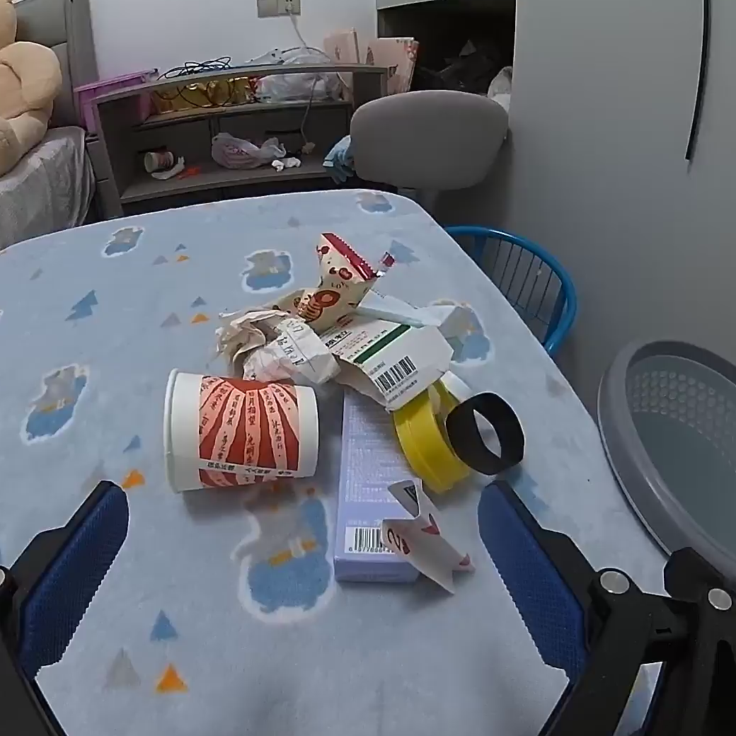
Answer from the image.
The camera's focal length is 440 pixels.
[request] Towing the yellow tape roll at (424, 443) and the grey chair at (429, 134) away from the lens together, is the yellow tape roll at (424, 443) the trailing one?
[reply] Yes
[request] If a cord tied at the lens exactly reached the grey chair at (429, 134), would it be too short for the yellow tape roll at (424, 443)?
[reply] No
